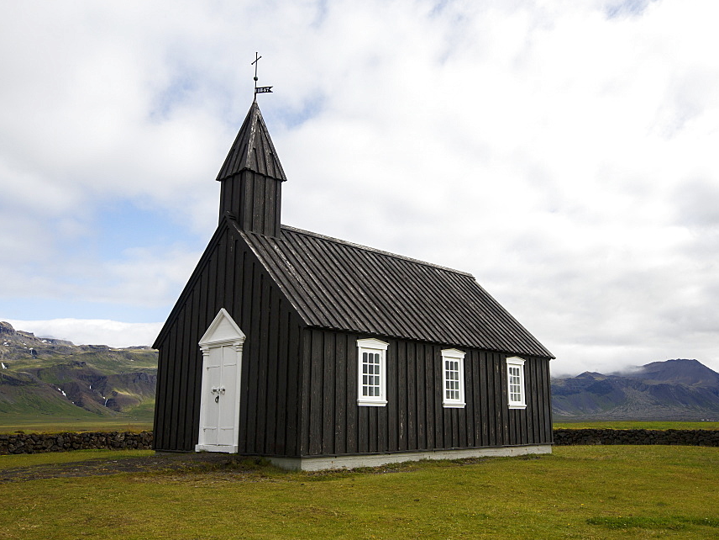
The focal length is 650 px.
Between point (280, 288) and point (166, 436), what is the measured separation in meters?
7.30

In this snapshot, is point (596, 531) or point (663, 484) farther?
point (663, 484)

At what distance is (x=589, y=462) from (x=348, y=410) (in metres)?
8.62

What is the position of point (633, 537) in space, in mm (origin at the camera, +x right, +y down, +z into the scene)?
(3967, 3860, 9319)

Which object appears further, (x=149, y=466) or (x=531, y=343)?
(x=531, y=343)

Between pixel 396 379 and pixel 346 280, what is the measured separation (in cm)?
376

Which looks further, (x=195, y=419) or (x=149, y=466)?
(x=195, y=419)

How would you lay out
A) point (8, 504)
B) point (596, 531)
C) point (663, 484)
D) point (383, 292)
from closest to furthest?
point (596, 531)
point (8, 504)
point (663, 484)
point (383, 292)

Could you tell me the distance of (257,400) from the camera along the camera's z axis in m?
18.3

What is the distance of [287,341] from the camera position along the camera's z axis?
17.7 m

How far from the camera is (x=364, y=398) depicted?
18728 mm

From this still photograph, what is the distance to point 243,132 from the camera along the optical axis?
22.8m

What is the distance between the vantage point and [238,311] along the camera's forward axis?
19.5 meters

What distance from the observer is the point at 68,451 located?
2802 cm

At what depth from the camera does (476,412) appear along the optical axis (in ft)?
74.5

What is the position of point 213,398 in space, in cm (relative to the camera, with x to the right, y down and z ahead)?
(-438, 386, 1985)

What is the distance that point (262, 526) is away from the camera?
32.7 ft

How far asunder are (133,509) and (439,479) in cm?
734

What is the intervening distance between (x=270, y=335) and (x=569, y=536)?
421 inches

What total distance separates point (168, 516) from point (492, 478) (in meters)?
8.42

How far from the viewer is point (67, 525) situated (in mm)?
9965

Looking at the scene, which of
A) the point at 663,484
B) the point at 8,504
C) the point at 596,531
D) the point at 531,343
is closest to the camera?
the point at 596,531

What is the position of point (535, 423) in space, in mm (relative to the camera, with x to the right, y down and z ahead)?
(6963, 6071, 25608)
